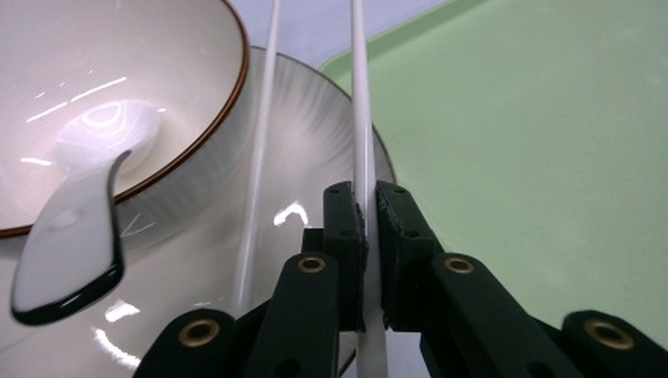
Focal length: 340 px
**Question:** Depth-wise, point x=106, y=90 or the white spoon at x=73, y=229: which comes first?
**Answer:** I'd say the white spoon at x=73, y=229.

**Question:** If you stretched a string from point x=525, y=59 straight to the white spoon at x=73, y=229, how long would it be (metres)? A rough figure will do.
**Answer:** My estimate is 0.26 m.

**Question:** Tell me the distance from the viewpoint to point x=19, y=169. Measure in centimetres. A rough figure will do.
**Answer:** It's about 14 cm away.

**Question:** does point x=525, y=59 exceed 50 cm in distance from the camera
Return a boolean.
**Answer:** false

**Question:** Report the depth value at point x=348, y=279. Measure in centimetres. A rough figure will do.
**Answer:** 7 cm from the camera.

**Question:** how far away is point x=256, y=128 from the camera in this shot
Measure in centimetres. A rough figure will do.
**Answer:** Somewhere near 18 cm.

